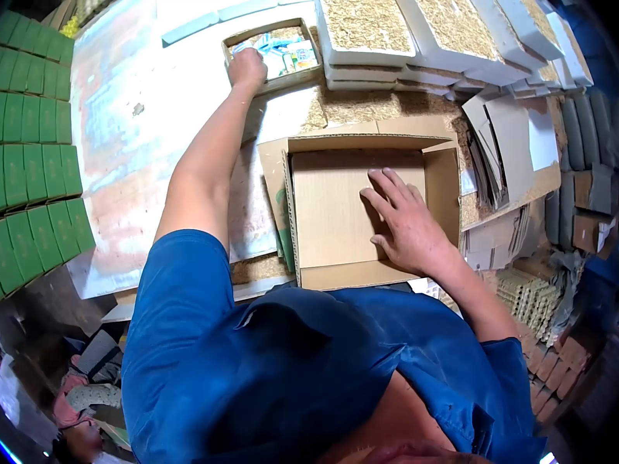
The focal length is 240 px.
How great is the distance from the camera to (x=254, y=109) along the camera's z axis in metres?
0.556

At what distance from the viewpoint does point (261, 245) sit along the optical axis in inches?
25.07

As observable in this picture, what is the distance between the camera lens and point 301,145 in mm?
362

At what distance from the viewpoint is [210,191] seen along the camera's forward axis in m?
0.267

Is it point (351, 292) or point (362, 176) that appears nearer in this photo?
point (351, 292)

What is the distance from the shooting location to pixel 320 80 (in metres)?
0.545

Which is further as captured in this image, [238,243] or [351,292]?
[238,243]

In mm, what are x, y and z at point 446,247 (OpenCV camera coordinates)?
(194, 23, 296)

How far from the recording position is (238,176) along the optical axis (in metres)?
0.589

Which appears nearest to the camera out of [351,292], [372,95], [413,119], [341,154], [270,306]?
[270,306]

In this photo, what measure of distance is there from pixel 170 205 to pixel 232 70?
0.351 m

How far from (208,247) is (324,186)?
0.733 feet

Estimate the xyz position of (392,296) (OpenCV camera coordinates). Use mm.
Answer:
(110, 85, 295)

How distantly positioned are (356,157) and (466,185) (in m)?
0.524

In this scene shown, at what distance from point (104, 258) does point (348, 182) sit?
0.821 metres

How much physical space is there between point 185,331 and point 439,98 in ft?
2.556

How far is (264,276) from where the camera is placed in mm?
775

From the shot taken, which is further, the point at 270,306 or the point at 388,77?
the point at 388,77

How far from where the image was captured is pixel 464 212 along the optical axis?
0.704 m

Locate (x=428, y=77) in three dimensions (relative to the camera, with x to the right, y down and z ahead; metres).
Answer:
(0.317, -0.398, 0.466)

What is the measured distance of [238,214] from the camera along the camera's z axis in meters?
0.614

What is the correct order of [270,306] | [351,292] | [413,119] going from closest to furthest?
1. [270,306]
2. [351,292]
3. [413,119]

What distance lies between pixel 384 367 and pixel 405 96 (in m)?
0.654
